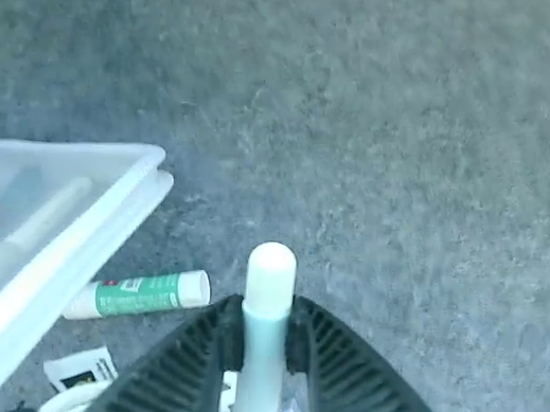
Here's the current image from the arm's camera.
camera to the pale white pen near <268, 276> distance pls ~12.1 centimetres
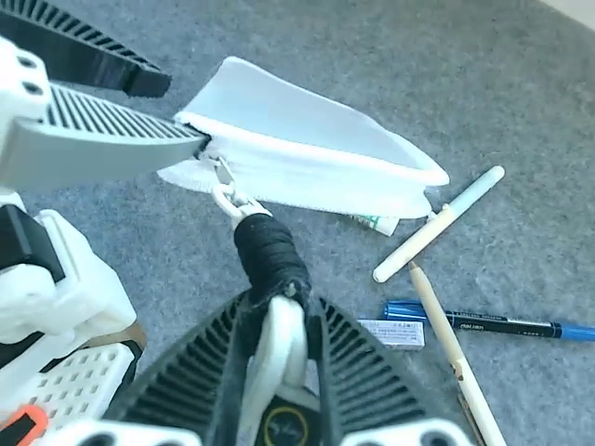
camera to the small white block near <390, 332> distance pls ~26.7 centimetres
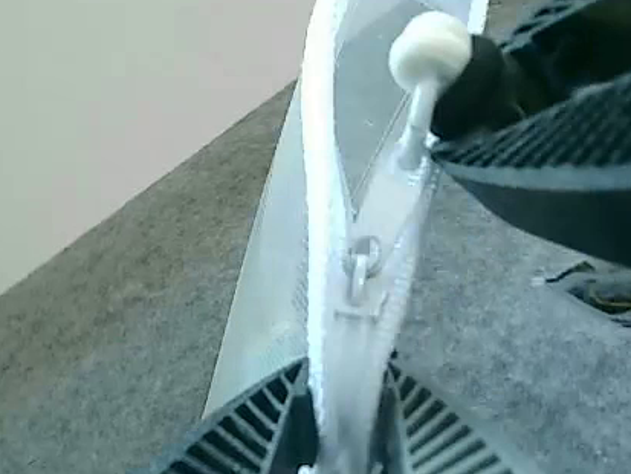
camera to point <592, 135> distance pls ~9.1 centimetres
